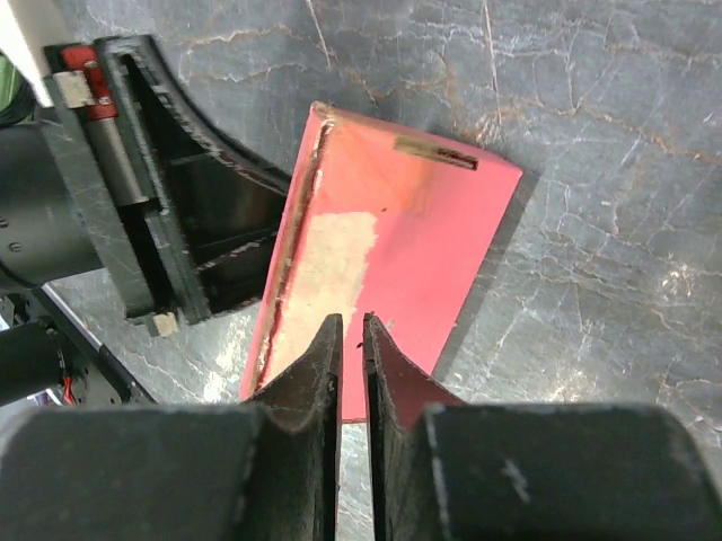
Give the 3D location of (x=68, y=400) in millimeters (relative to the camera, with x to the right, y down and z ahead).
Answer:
(-266, 119, 399)

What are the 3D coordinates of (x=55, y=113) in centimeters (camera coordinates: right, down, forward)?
(-8.6, -4.5, 12.3)

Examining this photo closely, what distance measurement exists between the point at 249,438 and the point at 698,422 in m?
0.197

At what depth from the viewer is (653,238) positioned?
162 millimetres

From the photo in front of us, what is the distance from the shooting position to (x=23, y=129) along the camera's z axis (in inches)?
5.81

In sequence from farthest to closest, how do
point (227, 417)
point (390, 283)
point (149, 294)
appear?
point (390, 283), point (149, 294), point (227, 417)

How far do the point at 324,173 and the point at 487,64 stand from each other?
8.9 centimetres

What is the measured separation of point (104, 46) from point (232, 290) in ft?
0.303

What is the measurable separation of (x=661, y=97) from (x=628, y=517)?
170 millimetres

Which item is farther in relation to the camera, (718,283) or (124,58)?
(718,283)

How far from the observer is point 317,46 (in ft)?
0.709

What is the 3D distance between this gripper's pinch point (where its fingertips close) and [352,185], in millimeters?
47

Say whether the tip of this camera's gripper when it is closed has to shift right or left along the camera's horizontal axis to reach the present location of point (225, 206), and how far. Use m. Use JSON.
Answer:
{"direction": "left", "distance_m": 0.048}

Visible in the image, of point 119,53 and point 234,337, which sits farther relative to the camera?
point 234,337

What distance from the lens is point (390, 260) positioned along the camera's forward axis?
0.170 metres

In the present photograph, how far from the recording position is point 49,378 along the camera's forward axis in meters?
0.382

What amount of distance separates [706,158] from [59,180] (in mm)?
218

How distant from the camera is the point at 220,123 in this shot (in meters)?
0.259

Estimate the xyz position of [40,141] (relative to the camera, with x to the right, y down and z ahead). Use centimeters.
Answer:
(-10.6, -4.3, 14.4)

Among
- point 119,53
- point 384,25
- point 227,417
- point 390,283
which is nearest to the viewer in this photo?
point 227,417

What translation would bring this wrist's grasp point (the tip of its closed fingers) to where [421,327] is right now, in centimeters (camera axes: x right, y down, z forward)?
(3.0, 0.6, 4.4)

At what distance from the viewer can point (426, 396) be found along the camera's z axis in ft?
0.282

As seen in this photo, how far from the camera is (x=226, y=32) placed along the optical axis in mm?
243

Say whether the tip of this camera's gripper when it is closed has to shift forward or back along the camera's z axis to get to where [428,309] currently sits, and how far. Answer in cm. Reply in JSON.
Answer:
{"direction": "forward", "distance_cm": 4.0}

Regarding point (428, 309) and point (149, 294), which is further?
point (428, 309)

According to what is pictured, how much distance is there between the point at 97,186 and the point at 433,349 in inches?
5.84

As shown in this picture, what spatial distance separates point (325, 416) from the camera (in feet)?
0.250
